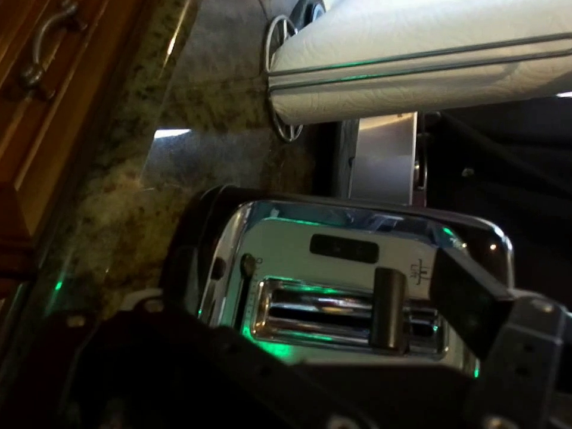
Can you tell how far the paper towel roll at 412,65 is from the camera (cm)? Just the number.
35.5

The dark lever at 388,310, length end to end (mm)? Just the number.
39

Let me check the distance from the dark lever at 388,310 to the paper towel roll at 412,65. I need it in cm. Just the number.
23.6

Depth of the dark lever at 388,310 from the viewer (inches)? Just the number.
8.1

